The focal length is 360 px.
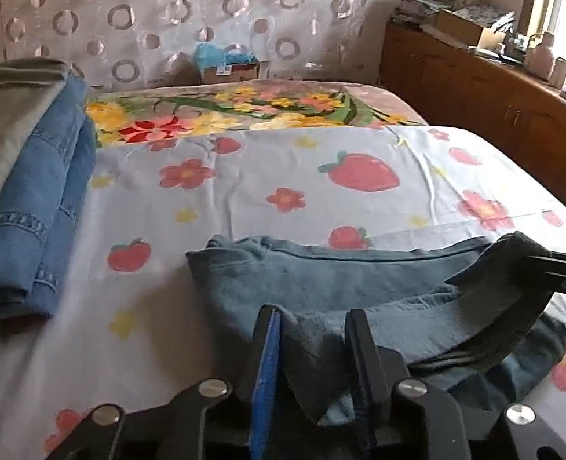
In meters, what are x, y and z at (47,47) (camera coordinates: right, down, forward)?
(-1.319, -0.982, 1.443)

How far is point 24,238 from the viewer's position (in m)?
0.165

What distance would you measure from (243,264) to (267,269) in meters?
0.016

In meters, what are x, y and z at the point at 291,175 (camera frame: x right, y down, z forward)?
(0.008, -0.052, 0.341)

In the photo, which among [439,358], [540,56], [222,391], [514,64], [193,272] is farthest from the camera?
[514,64]

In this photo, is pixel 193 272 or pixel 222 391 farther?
pixel 193 272

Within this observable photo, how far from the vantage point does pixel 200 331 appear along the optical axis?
0.203 meters

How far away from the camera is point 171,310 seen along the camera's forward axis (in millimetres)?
213

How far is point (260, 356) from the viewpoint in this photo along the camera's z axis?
9.3cm

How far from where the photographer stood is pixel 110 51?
5.256 ft

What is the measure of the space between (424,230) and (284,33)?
6.213 ft

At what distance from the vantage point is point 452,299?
189mm

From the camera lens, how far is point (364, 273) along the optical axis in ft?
0.775

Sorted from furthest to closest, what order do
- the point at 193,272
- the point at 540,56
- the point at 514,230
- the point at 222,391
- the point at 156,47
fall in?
the point at 156,47
the point at 540,56
the point at 514,230
the point at 193,272
the point at 222,391

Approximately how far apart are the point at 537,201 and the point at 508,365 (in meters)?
0.271

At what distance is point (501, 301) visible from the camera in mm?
178

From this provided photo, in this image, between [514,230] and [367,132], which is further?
[367,132]

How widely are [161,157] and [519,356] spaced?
1.185 ft

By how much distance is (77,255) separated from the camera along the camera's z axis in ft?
0.783

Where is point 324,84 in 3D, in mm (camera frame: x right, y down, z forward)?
(165, -613, 1403)

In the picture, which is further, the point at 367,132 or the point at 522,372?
the point at 367,132

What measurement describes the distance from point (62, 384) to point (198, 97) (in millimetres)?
1219

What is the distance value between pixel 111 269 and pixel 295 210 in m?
0.155
